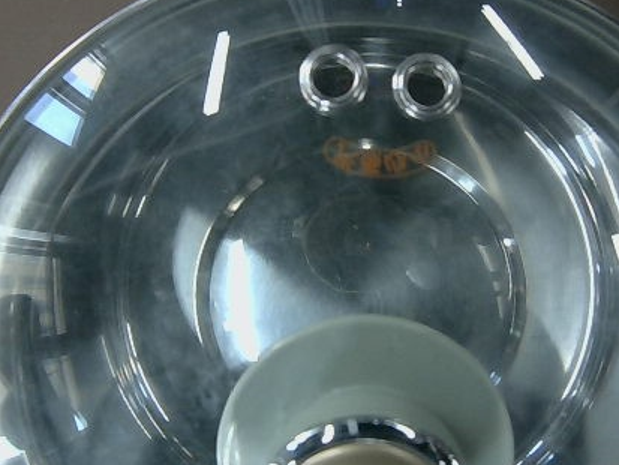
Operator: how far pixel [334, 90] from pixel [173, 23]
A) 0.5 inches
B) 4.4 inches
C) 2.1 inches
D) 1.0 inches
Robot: C
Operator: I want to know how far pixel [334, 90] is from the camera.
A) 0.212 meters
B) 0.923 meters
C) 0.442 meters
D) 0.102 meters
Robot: A
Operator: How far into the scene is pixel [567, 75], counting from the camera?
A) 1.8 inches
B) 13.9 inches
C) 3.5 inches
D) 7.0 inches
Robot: D
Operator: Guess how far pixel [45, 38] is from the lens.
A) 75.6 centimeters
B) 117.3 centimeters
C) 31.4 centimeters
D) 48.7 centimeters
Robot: C
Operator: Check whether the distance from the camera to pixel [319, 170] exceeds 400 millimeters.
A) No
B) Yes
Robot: A
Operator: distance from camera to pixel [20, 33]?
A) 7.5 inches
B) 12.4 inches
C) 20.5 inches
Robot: B
